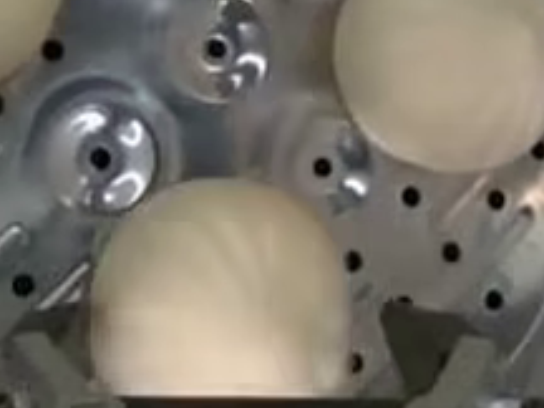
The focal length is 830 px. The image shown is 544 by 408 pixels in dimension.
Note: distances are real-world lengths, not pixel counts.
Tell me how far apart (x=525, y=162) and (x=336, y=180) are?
0.213 ft

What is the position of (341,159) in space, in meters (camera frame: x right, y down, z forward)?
(0.022, -0.015, 0.278)

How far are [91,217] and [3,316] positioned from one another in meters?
0.043

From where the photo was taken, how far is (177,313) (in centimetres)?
24.1

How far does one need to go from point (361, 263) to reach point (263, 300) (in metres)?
0.048

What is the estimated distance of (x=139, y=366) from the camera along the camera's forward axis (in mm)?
242

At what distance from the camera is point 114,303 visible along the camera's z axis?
0.801 feet

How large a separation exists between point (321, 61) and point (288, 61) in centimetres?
1.1

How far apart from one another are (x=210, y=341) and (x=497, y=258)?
10.5 centimetres

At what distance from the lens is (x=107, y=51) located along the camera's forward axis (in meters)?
0.248

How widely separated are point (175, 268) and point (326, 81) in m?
0.081

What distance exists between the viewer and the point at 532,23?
0.234 metres

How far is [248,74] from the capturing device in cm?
26.5

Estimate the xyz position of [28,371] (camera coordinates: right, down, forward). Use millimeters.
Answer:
(-49, 34, 166)

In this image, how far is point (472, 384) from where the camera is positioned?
17.4 centimetres

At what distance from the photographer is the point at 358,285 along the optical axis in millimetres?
278

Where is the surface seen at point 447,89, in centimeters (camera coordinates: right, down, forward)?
(5.0, -3.4, 24.2)

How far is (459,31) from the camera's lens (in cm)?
23.7
